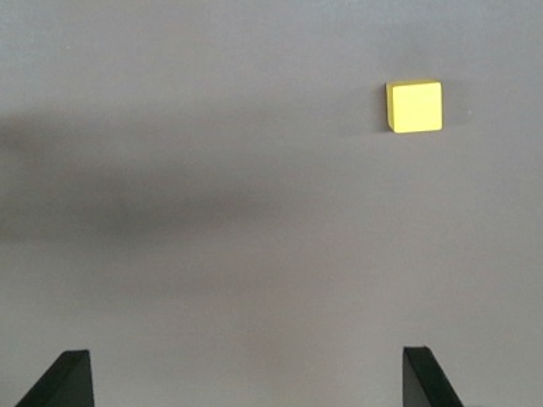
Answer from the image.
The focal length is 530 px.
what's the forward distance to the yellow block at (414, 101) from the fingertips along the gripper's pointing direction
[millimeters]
397 millimeters or so.
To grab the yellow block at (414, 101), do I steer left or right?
It's right for the yellow block at (414, 101).
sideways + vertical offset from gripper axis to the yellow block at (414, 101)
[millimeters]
Move 151 millimeters to the right and 81 millimeters up.
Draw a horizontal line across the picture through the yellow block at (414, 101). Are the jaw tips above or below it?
The jaw tips appear below the yellow block at (414, 101) in the picture.
